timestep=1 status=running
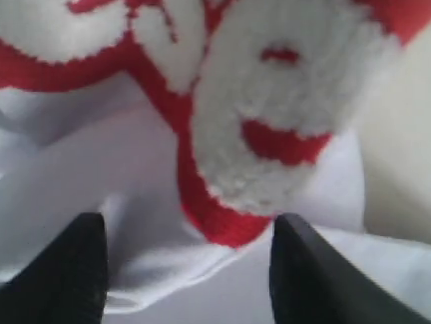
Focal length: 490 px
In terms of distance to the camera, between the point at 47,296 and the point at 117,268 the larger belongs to the point at 117,268.
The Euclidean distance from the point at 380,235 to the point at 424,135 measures 48 millimeters.
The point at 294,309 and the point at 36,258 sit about 51 millimeters from each other.
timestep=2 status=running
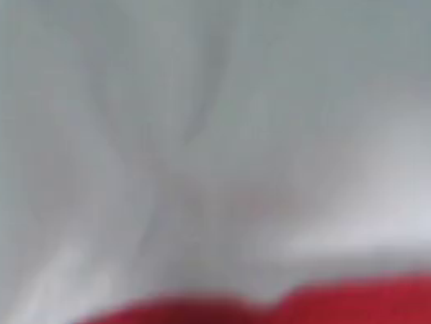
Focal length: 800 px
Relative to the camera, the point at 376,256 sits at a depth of 133 millimeters.
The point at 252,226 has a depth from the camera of 132 millimeters.
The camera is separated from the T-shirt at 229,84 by 130 millimeters.
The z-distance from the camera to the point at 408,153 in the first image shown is 194 millimeters.
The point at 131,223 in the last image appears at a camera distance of 133 millimeters.
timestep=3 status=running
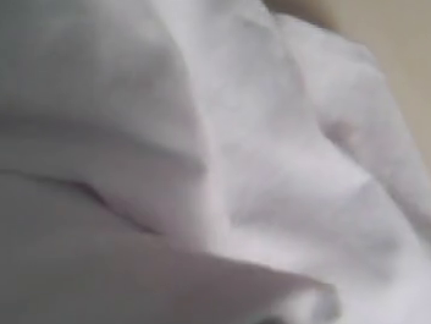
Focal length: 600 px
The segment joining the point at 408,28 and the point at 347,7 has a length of 35 millimeters.
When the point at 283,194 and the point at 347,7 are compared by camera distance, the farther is the point at 347,7.
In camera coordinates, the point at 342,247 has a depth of 229 millimeters.
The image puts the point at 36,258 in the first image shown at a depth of 93 millimeters.
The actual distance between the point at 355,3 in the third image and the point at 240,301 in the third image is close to 186 millimeters.
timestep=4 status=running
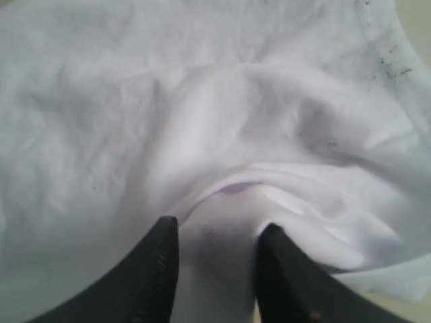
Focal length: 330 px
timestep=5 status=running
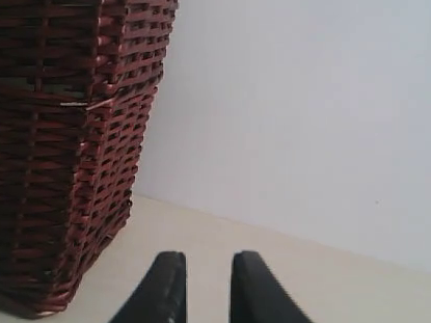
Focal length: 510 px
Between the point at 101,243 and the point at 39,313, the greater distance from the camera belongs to the point at 101,243.
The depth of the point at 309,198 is 681 millimeters.
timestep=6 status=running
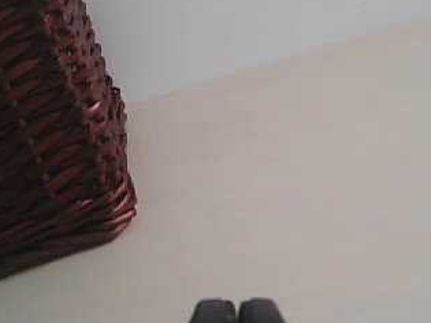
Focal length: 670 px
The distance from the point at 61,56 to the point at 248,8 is 254 millimeters.
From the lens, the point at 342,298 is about 379 millimeters away.
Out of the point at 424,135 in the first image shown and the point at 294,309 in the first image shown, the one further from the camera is the point at 424,135 in the first image shown.
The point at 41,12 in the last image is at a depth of 422 millimeters.
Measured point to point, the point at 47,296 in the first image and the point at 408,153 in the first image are 153 millimeters apart.
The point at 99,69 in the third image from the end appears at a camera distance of 237 millimeters.
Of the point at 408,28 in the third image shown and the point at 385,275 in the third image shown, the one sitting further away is the point at 408,28 in the third image shown.
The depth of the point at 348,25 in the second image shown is 130 millimeters.
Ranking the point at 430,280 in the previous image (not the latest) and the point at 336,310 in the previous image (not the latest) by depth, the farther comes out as the point at 430,280 in the previous image (not the latest).
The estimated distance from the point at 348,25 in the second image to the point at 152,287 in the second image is 53 millimeters.
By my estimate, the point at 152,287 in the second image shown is 134 millimeters from the camera.
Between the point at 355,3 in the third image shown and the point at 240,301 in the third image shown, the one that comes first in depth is the point at 240,301 in the third image shown.
